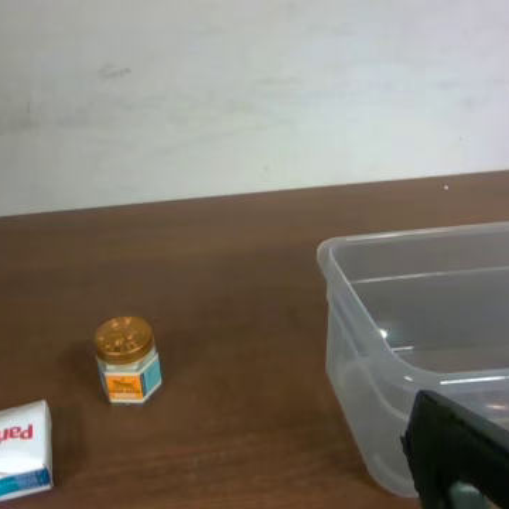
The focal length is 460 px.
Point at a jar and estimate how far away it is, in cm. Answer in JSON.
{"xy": [123, 338], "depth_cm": 29.8}
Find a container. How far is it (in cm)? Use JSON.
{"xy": [485, 313], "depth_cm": 32.6}
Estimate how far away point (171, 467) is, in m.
0.27
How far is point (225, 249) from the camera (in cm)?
49.6
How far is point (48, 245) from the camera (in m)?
0.54
